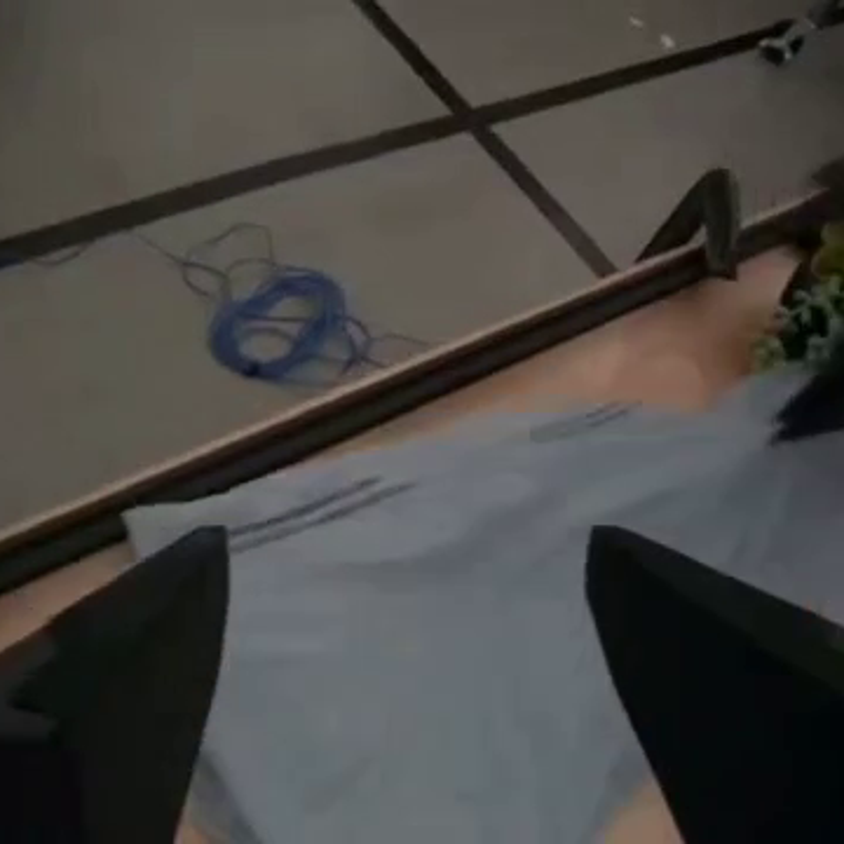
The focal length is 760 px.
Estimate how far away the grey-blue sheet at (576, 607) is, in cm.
42.8
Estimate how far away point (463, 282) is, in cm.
176.4
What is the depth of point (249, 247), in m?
1.699
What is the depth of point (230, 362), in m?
1.540
